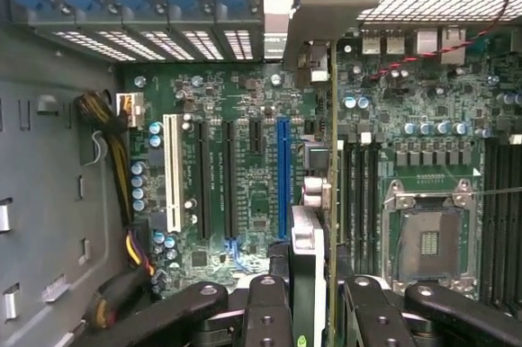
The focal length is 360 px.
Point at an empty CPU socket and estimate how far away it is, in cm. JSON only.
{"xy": [429, 238], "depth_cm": 28.2}
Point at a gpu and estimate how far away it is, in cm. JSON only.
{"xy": [315, 226], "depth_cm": 13.7}
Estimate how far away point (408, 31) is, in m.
0.247
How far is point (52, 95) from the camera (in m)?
0.182
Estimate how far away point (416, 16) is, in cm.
22.1
